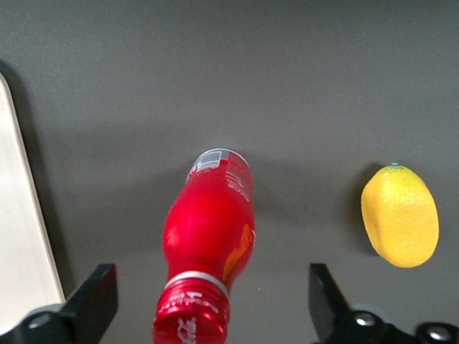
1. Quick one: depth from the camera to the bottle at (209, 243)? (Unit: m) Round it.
approx. 0.16 metres
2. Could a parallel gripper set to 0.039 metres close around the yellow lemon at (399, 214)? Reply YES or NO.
NO
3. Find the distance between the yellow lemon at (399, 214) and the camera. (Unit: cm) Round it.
approx. 26 centimetres
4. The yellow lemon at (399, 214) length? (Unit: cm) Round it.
approx. 8 centimetres
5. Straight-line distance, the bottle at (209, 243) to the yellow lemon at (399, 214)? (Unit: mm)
approx. 170 millimetres
